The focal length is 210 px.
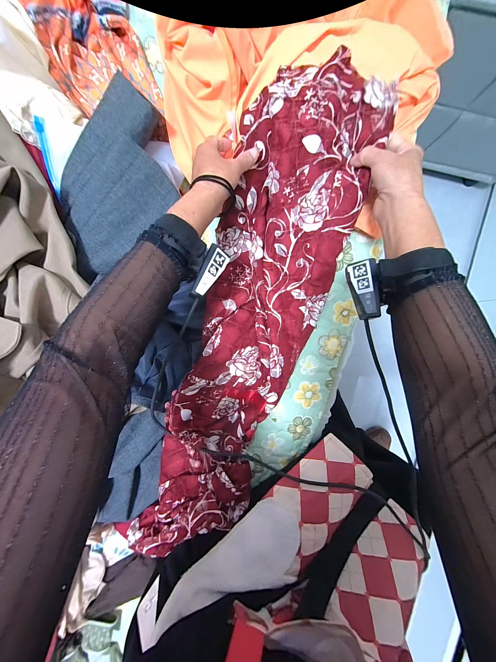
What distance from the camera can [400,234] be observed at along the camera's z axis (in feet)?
0.782

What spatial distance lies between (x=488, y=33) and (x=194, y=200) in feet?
2.536

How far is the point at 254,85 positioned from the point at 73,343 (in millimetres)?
424

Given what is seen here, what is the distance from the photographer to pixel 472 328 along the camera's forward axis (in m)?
0.183

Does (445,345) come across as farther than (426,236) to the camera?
No

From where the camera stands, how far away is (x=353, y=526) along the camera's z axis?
361mm

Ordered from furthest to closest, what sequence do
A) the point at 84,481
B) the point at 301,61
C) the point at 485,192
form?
1. the point at 485,192
2. the point at 301,61
3. the point at 84,481

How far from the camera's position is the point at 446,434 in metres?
0.170

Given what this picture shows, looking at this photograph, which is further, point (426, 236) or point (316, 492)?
point (316, 492)

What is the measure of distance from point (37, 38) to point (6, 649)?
0.649 m

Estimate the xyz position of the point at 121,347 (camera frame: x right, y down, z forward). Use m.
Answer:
(-0.108, 0.014, 0.182)

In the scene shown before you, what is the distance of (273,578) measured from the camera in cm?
30.0

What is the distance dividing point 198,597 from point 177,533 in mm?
76

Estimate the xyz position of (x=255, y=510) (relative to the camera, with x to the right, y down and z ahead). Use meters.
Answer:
(0.011, 0.283, 0.338)

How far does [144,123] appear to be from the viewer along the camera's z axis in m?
0.303

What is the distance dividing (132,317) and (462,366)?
282mm

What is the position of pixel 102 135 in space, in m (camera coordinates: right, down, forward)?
(-0.209, -0.279, 0.307)

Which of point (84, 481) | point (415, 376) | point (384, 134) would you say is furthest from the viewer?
point (384, 134)

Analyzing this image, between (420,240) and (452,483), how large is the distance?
217mm

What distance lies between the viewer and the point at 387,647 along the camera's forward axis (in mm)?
291

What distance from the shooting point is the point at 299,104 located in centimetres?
29.5

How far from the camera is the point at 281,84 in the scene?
0.300 meters

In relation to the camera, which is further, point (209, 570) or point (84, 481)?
point (209, 570)
